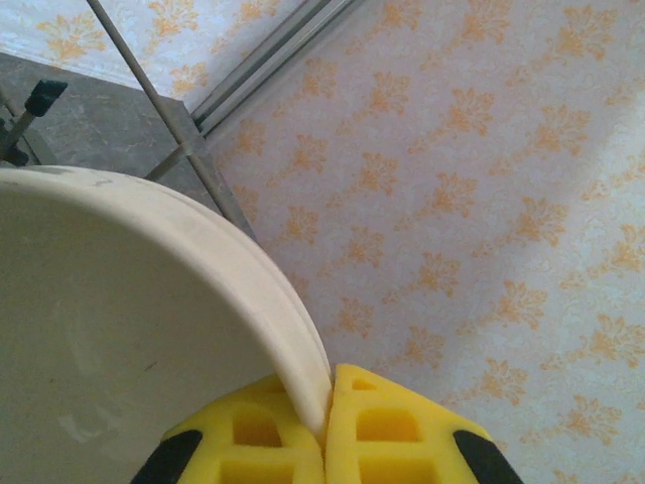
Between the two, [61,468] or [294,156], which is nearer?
[61,468]

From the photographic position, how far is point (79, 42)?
0.359 m

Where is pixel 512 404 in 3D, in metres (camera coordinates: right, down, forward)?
(0.215, 0.192, 0.452)

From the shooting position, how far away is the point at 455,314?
1.529 ft

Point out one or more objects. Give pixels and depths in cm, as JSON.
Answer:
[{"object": "bowl", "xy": [122, 333], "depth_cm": 12.8}]

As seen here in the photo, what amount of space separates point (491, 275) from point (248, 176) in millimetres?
344

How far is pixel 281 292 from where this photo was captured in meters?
0.082

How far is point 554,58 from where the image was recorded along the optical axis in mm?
395

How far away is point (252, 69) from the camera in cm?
50.2

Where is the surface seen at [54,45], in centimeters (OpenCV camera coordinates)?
(-24.2, -17.2, 34.8)

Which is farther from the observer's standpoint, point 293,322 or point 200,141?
point 200,141

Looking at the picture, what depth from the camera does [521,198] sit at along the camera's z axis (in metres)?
0.423

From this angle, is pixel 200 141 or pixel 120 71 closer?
pixel 120 71

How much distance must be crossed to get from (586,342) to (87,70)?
23.04 inches

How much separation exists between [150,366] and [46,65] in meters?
0.363

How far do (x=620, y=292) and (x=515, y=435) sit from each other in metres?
0.199

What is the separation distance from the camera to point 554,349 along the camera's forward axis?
42.7 centimetres

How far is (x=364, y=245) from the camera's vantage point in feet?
1.646
